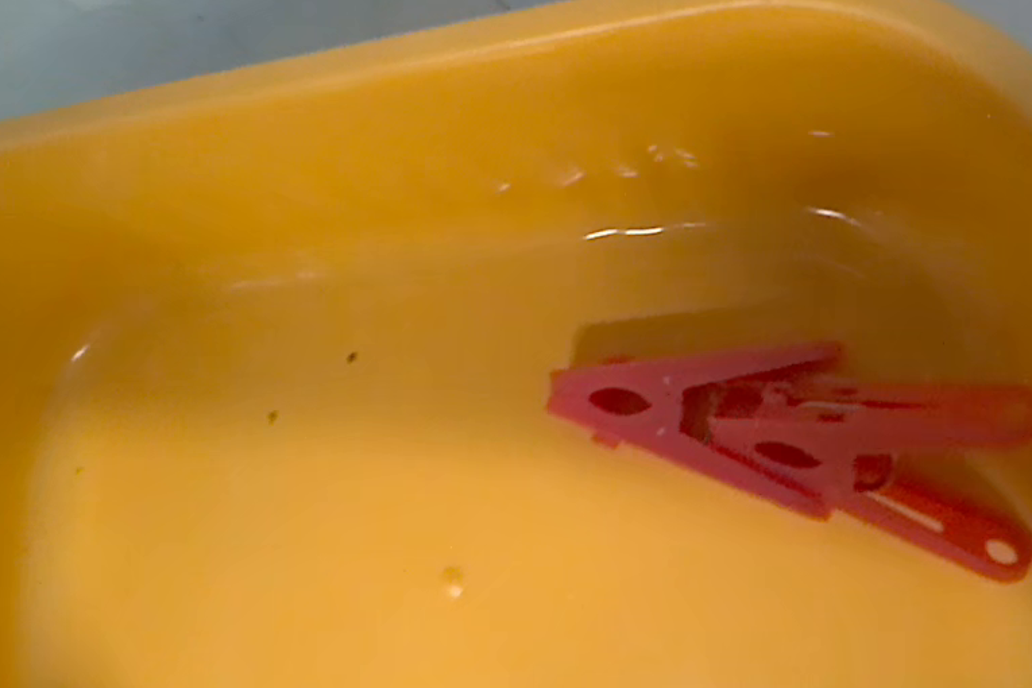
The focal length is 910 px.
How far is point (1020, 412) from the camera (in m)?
0.149
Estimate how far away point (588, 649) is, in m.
0.181
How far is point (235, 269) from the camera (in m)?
0.219
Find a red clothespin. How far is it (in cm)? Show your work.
Position in the image: (796, 437)
Edges: (781, 504), (835, 344)
Span in pixels = √((835 − 781)² + (504 − 344)²) = 169 px
True span ≈ 3.0 cm
Depth = focal length × true span ÷ span in pixels = 910 × 3.0 ÷ 169 = 16.2 cm
